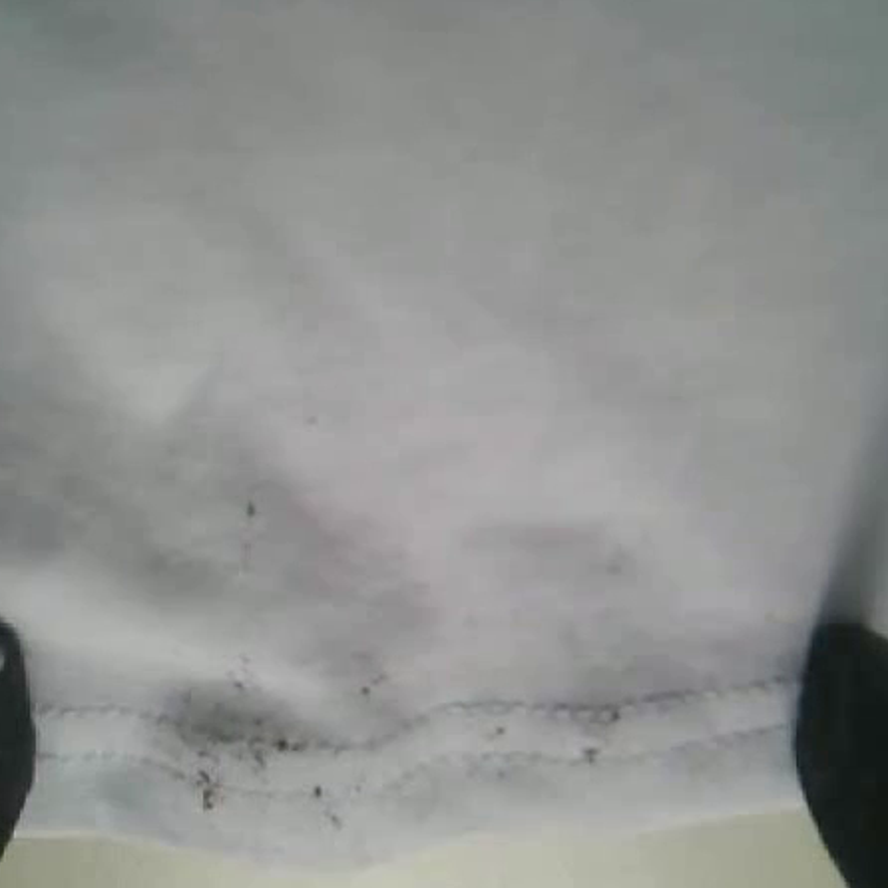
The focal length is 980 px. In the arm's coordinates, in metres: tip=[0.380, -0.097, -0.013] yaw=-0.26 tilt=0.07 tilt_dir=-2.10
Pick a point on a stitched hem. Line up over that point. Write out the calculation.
Stitched hem: pixel (417, 753)
Going straight down, the gripper lands at: (423, 689)
Offset right in the picture ≈ -0.001 m
Offset up in the picture ≈ -0.009 m
Picture right, in the arm's axes = (cos(yaw), sin(yaw)) = (cos(-0.26), sin(-0.26)) = (0.966, -0.257)
Picture up, in the arm's axes = (-sin(yaw), cos(yaw)) = (0.257, 0.966)
Move = offset right · picture right + offset up · picture up = -0.001 · (0.966, -0.257) + (-0.009) · (0.257, 0.966) = (-0.003, -0.008) m
Target = tip + move = (0.380, -0.097) + (-0.003, -0.008) = (0.377, -0.105) m
Length of the move = √((-0.003)² + (-0.008)²) = 0.009 m
Lined up already (within 0.02 m)? 0.009 < 0.02, so yes
